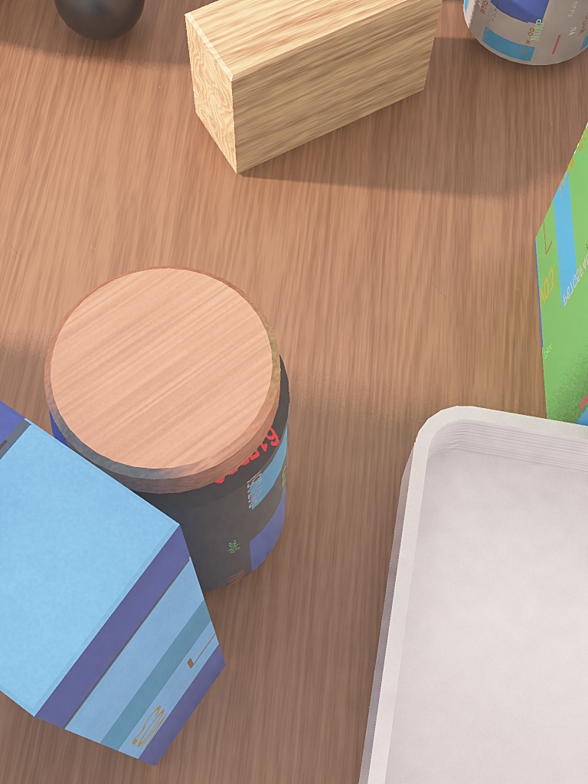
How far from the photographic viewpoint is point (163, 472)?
22.6 centimetres

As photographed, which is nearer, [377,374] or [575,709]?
[575,709]

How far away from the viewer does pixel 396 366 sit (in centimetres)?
37.3

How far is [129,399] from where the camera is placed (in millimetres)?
233

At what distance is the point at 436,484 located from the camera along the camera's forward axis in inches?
13.81

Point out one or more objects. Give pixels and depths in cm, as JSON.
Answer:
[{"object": "block", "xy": [302, 67], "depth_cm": 37.0}]

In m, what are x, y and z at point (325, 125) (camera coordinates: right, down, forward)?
(0.014, -0.113, 0.411)

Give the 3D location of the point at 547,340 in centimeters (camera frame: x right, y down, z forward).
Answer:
(9.7, -2.0, 36.8)

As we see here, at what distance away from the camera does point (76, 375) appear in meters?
0.235

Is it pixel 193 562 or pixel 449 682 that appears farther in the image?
pixel 449 682

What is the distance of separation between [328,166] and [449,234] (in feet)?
0.196

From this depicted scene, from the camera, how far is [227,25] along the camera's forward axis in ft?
1.194

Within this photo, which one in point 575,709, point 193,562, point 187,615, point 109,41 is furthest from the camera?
point 109,41

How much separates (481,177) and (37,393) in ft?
0.670

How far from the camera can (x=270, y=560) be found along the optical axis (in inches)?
13.44

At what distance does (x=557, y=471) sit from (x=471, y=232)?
0.354 feet

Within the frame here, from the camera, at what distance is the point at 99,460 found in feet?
0.746

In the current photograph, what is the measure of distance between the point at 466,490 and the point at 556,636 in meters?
0.059
